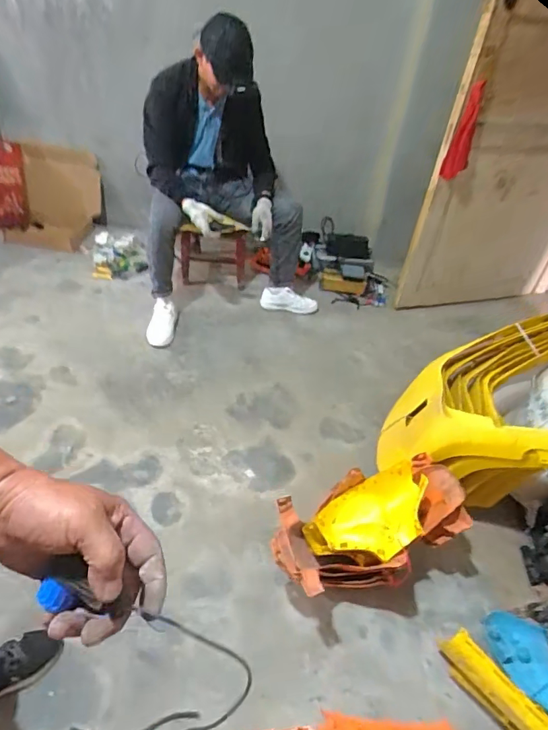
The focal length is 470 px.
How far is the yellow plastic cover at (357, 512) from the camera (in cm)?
114.8
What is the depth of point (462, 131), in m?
1.641
